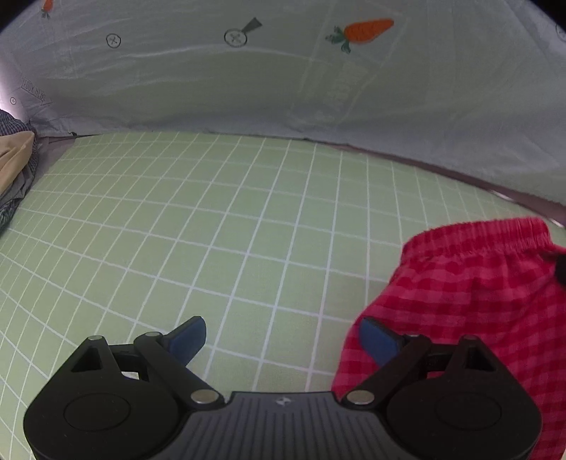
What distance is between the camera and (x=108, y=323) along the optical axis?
7.64 inches

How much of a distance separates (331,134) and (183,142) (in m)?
0.221

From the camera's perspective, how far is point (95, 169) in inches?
12.94

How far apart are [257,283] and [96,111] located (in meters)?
0.467

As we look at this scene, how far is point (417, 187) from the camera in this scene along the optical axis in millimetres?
313

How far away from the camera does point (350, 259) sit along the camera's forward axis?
0.242 metres

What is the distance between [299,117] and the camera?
32.2cm

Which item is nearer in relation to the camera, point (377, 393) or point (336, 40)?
point (377, 393)

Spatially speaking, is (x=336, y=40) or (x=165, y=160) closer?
(x=336, y=40)

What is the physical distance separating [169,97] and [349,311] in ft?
1.212

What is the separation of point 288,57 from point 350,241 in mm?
217

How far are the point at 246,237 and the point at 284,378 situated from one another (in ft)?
0.443

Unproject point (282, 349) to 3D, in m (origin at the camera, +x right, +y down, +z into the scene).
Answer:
(0.000, 0.068, 0.192)

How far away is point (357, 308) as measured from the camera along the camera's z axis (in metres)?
0.213

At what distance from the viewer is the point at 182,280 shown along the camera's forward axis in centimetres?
22.3

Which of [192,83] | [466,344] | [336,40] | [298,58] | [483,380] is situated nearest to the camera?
[483,380]

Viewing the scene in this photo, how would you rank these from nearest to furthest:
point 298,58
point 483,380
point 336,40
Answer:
point 483,380
point 336,40
point 298,58

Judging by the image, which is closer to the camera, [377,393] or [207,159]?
[377,393]

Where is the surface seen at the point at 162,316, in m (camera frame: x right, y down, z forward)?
(-0.100, 0.047, 0.203)

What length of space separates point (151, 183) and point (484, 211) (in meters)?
0.460

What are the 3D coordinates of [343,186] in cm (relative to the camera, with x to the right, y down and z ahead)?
(7.3, -8.7, 30.2)

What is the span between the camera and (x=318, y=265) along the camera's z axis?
0.236 meters

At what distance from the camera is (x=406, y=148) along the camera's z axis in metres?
0.321
